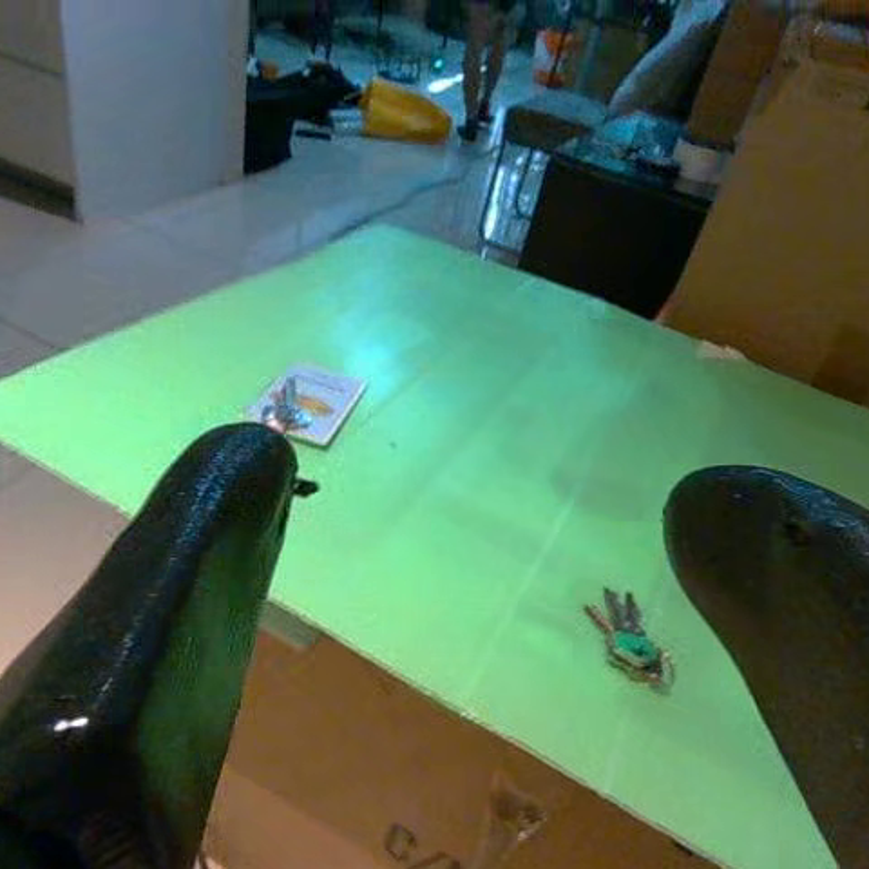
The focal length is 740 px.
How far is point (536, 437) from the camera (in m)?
0.466
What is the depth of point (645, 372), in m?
0.579
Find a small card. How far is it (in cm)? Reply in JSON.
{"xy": [308, 402], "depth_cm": 43.7}
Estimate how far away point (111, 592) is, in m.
0.064
